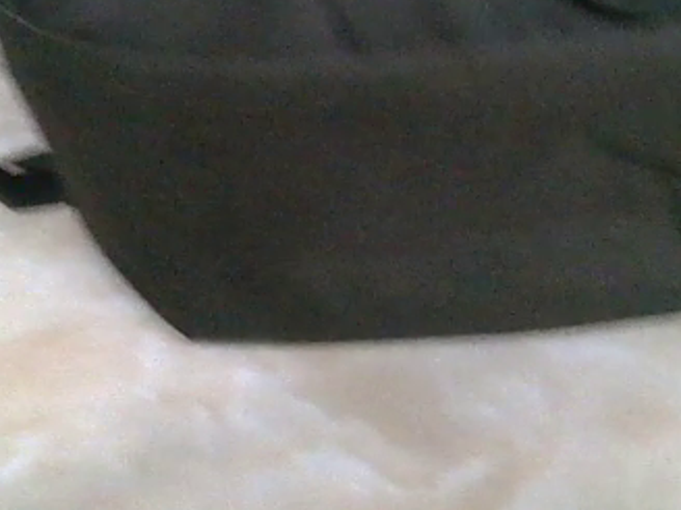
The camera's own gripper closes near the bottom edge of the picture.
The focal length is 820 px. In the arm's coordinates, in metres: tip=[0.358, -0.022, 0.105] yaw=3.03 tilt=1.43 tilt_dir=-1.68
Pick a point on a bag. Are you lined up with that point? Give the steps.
Bag: at (468, 90)
Going straight down, the gripper lands: below the image
Gap right in the image ≈ 0.029 m
Gap up in the image ≈ 0.097 m
Image right, in the arm's axes = (cos(yaw), sin(yaw)) = (cos(3.03), sin(3.03)) = (-0.994, 0.111)
Image up, in the arm's axes = (-sin(yaw), cos(yaw)) = (-0.111, -0.994)
Move = gap right * image right + gap up * image up = 0.029 * (-0.994, 0.111) + 0.097 * (-0.111, -0.994) = (-0.040, -0.093) m
Target = tip + move = (0.358, -0.022) + (-0.040, -0.093) = (0.318, -0.115) m
Length of the move = sqrt((-0.040)^2 + (-0.093)^2) = 0.101 m
Lined up (within 0.02 m)? 0.101 >= 0.02, so no
